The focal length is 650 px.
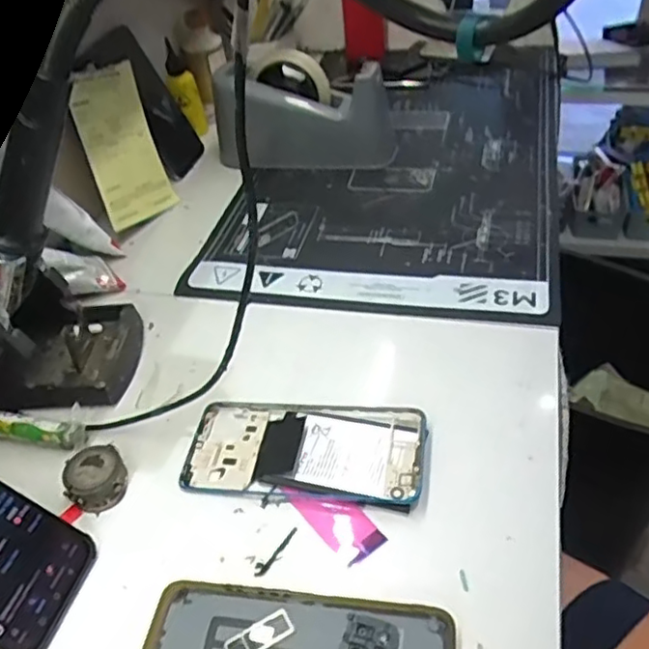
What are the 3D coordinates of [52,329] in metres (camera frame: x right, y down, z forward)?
(-0.230, 0.004, 0.547)

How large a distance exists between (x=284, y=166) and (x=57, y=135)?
385mm

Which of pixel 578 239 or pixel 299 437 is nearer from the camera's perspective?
pixel 299 437

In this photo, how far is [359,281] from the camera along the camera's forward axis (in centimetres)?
58.6

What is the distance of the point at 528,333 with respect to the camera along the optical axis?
516 mm

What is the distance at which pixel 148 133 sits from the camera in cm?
71.4

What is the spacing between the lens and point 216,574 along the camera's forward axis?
392 mm

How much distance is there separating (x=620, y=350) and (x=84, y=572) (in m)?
0.920

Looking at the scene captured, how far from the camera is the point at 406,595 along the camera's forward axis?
37.0cm

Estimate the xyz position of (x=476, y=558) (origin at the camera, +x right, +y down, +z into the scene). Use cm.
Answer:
(9.0, 13.8, 38.2)

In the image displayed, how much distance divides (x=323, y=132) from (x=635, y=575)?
0.975 metres

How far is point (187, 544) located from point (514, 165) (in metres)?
0.530

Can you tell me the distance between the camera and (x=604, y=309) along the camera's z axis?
1.033 metres

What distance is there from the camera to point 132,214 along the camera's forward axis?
686 millimetres

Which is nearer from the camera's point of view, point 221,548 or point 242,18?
point 242,18

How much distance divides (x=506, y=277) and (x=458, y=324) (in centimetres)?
6.9

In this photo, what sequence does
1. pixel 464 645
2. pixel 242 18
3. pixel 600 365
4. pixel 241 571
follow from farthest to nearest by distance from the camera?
1. pixel 600 365
2. pixel 241 571
3. pixel 464 645
4. pixel 242 18

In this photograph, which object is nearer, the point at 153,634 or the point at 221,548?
the point at 153,634

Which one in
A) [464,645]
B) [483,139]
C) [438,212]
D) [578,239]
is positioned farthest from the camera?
[578,239]

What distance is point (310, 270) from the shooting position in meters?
0.604

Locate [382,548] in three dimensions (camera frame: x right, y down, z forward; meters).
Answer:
(0.036, 0.136, 0.393)

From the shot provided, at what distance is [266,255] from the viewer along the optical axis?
2.085 feet

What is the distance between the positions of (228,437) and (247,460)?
0.029m
